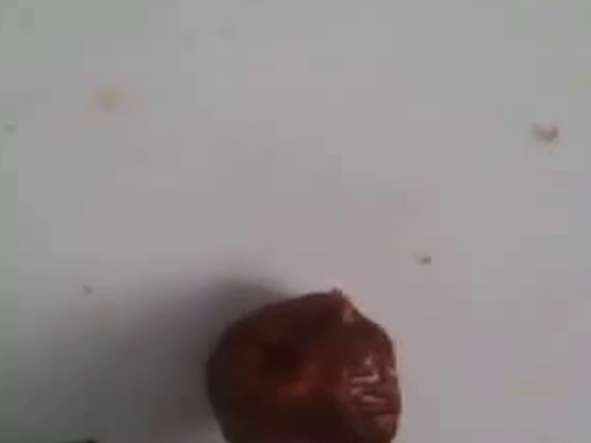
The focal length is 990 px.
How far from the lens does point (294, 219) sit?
0.447 feet

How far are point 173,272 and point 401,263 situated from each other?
3.2 centimetres

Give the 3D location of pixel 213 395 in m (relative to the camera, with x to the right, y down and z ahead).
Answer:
(-0.011, 0.023, 0.131)

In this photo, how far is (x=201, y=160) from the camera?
0.432ft

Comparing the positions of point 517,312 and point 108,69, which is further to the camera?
point 517,312

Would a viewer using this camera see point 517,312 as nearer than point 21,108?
No

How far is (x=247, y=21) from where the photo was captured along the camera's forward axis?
12.8cm

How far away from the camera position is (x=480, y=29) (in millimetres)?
134

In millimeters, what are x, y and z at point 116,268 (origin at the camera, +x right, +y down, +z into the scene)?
(-24, 6, 133)

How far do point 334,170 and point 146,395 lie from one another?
0.135 feet

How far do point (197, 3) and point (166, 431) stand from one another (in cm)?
6.0

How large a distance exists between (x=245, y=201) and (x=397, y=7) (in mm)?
32

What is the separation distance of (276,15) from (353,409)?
5.1 centimetres

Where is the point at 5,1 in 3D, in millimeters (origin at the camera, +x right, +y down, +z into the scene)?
(-35, -26, 122)

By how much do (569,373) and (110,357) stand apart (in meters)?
0.069

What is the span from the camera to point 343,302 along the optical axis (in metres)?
0.131

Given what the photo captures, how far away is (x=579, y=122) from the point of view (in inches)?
5.54

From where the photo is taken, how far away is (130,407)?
0.139 meters

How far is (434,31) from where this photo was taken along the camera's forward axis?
0.437ft

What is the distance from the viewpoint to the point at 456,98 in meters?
0.136
